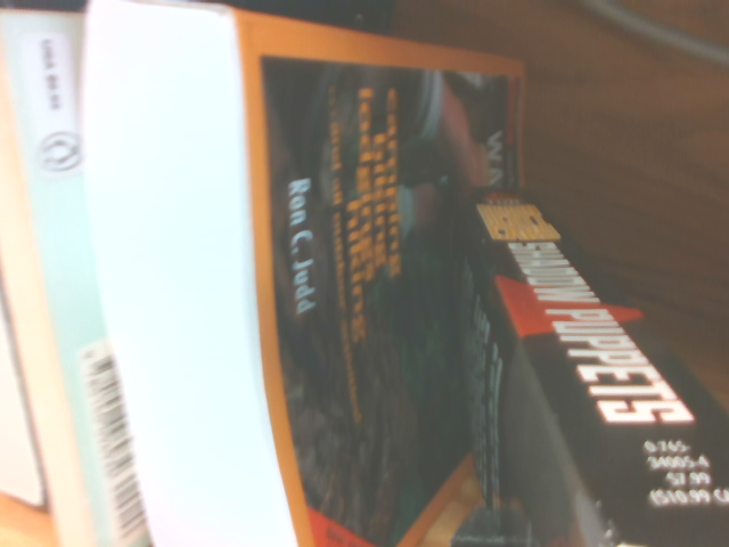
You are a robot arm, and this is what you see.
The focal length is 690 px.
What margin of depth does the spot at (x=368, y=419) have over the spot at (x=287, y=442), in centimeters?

About 3.2 cm.

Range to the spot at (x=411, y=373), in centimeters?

Depth: 20.5 cm.

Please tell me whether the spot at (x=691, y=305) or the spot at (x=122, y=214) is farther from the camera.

The spot at (x=691, y=305) is deeper.

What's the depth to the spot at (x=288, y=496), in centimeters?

It's 14.6 cm away.

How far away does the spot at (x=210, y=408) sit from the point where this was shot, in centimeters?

That's 14.9 cm.

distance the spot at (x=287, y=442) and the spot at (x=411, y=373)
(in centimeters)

The distance is about 6.6 cm.

